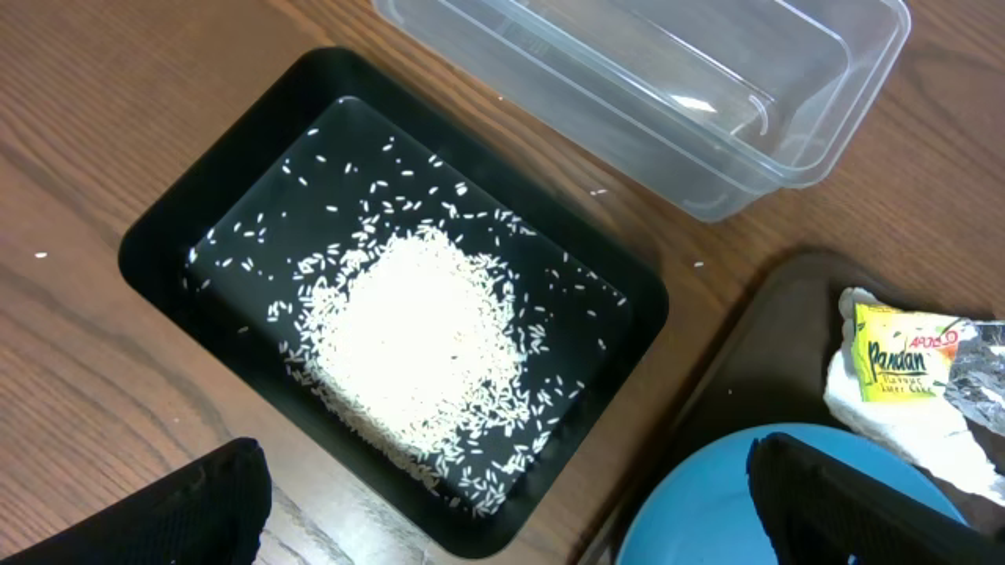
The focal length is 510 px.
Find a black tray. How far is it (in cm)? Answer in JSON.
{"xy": [333, 96], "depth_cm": 34.2}
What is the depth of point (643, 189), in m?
0.346
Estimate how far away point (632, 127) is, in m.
0.296
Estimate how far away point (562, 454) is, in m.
0.297
